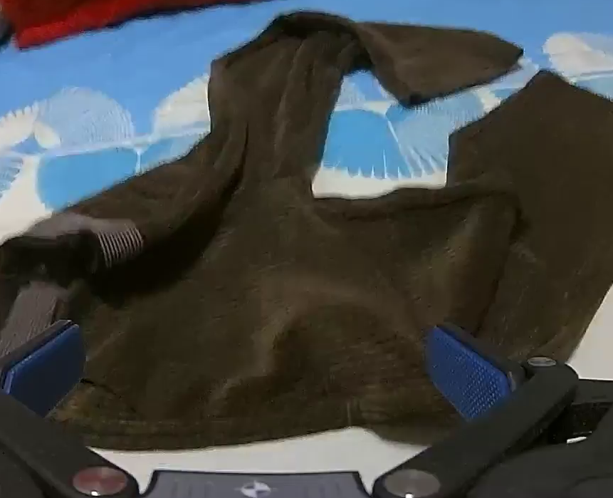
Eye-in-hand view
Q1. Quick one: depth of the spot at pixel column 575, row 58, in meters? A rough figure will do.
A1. That's 0.75 m.

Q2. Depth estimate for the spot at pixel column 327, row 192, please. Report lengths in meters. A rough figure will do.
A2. Roughly 0.54 m.

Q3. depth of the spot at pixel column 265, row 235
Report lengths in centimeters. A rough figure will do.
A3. Looks like 45 cm.

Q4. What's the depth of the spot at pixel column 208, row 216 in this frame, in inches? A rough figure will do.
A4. Close to 18 in.

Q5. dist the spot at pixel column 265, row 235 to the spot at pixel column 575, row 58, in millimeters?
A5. Roughly 634 mm.

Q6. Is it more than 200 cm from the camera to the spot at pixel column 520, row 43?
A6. no

